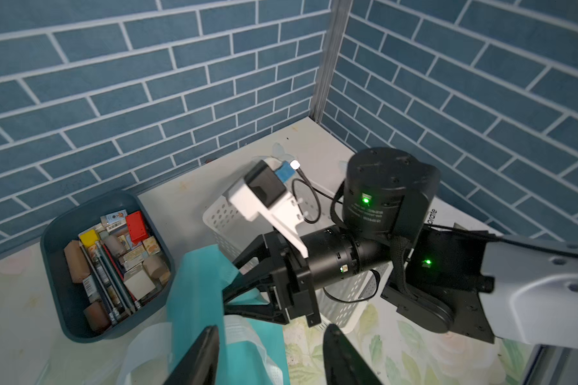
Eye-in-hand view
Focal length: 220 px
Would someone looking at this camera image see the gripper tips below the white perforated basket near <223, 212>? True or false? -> True.
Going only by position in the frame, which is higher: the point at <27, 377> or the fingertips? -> The fingertips.
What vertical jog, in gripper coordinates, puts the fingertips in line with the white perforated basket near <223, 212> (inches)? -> Down by 4.9 in.
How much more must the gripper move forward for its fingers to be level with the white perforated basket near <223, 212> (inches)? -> About 12.8 in.
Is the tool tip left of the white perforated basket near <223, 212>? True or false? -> False.
